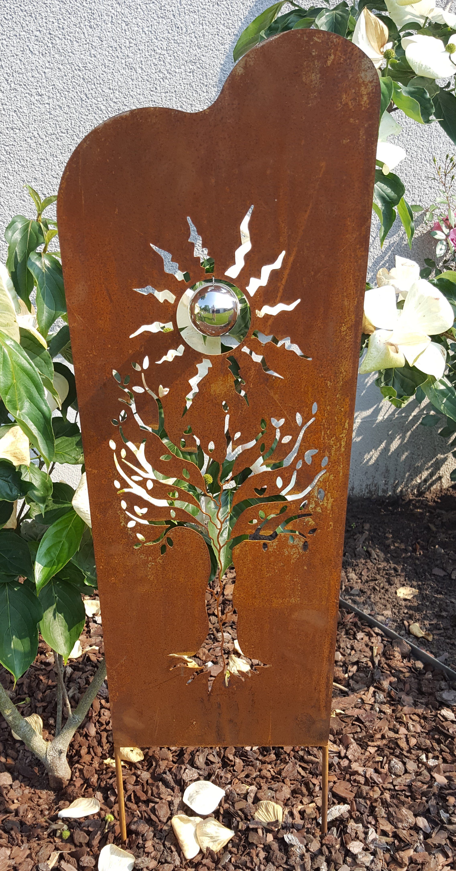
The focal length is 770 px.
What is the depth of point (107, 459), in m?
0.981
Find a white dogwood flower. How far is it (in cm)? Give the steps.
Position in the image: (389, 147)
Endpoints: (386, 111), (390, 171)
Size in the image = sqrt((390 - 386)^2 + (171 - 111)^2) = 60 px
Real size: about 7.6 cm
Depth = focal length * real size / size in the image = 770 * 7.6 / 60 = 97.5 cm
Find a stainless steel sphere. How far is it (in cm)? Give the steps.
Position in the image: (214, 309)
Endpoints: (208, 334), (219, 284)
Size in the image = sqrt((219 - 208)^2 + (334 - 284)^2) = 51 px
Real size: about 5.8 cm
Depth = focal length * real size / size in the image = 770 * 5.8 / 51 = 87.6 cm
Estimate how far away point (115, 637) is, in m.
1.066
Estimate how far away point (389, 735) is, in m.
1.437
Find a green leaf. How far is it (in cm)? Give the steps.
Position in the image: (21, 252)
Endpoints: (22, 215), (27, 306)
Size in the image = sqrt((27 - 22)^2 + (306 - 215)^2) = 91 px
Real size: about 12.3 cm
Depth = focal length * real size / size in the image = 770 * 12.3 / 91 = 104.1 cm
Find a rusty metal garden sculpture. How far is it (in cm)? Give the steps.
Position in the image: (234, 401)
Endpoints: (204, 743), (258, 48)
Size in the image = sqrt((258 - 204)^2 + (743 - 48)^2) = 697 px
Real size: about 86.3 cm
Depth = focal length * real size / size in the image = 770 * 86.3 / 697 = 95.3 cm
